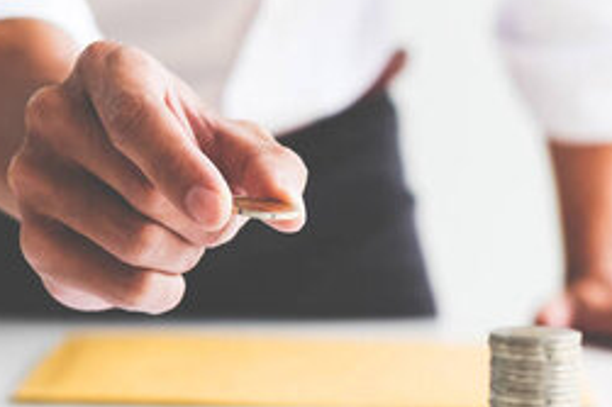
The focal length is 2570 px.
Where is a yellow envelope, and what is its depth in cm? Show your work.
Pixel: (259, 371)
Opposite edges: (35, 371), (483, 376)
Apparent span = sqrt((483 - 35)**2 + (376 - 371)**2) = 448 px
True span ~ 26.0 cm
Distance from the camera = focal length * true span / apparent span = 2570 * 26.0 / 448 = 149.2 cm
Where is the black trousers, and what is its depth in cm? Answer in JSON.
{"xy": [259, 259], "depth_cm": 172.9}
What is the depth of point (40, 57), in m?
1.253
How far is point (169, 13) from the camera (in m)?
1.739
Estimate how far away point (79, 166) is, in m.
1.073
